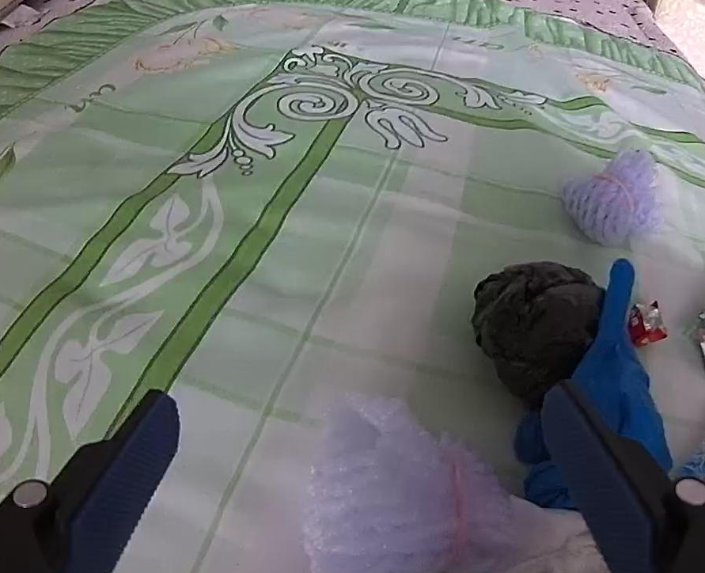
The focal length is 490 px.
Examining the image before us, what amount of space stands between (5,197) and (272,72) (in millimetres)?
273

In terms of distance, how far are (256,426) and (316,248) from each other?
114mm

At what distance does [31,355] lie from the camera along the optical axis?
20.5 cm

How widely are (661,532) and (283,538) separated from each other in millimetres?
142

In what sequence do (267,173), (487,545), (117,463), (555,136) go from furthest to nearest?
(555,136), (267,173), (487,545), (117,463)

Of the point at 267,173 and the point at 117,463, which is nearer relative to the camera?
the point at 117,463

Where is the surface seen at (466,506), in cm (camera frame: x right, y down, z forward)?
(3.8, 7.4, 14.9)

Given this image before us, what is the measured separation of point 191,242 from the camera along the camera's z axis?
27.0 cm

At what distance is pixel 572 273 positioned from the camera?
0.689 ft

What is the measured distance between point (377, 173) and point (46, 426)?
258 millimetres

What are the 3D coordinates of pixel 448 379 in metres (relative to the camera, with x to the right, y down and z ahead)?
(0.045, 0.044, 0.224)

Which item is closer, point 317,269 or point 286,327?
point 286,327

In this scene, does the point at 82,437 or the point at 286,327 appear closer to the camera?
the point at 82,437

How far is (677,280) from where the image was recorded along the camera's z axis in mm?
275

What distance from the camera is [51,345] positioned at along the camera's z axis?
0.693ft

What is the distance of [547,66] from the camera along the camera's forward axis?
502mm

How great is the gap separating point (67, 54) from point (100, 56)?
0.176 feet

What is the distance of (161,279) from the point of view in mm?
249

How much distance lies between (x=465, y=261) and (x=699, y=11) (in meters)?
1.190

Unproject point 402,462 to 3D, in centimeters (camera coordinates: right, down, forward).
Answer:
(1.5, 5.4, 14.2)

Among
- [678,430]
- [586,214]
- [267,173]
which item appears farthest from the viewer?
[267,173]

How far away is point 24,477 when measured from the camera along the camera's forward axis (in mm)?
163

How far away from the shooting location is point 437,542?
139mm
